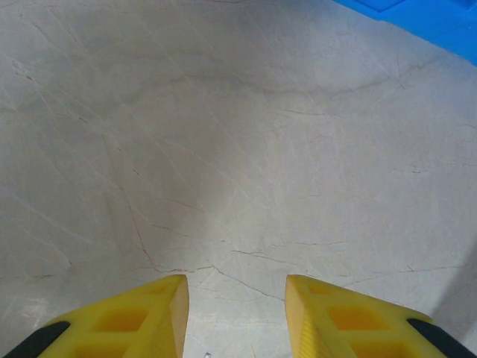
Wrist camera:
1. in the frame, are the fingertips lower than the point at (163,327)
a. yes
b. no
b
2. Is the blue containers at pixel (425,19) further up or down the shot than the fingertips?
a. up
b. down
a
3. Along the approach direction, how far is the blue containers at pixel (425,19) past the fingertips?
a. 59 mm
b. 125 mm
b
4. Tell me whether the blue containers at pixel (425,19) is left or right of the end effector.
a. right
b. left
a
